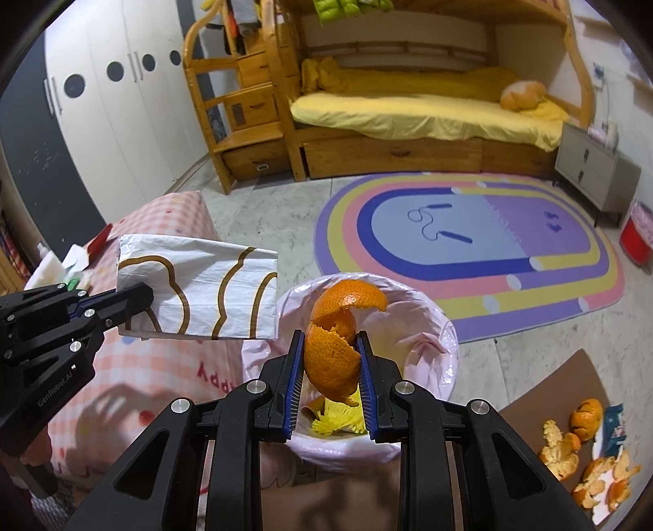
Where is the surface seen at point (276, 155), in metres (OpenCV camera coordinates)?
(-0.292, -0.670, 1.250)

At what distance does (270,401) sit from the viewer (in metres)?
0.073

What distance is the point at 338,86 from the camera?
151.3 cm

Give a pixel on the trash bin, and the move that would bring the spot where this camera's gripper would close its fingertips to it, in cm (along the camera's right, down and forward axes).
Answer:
(432, 326), offset (13.4, 2.8, 17.9)

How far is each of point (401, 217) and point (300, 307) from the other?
682 mm

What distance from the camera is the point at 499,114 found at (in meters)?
0.970

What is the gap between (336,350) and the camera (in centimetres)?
10.0

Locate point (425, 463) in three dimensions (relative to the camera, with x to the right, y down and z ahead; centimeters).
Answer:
(2.3, 4.4, 4.5)

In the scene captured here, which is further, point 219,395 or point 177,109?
point 177,109

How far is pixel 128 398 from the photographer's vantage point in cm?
13.7

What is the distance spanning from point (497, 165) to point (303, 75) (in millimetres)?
1444

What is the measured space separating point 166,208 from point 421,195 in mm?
967

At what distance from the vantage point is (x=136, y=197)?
1.201 metres

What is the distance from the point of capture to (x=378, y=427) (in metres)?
0.062

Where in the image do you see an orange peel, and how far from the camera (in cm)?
[335, 347], 10.0 cm

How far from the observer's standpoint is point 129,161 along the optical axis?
108.7cm

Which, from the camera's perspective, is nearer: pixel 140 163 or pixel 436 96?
pixel 140 163

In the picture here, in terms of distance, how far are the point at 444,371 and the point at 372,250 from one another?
0.593m
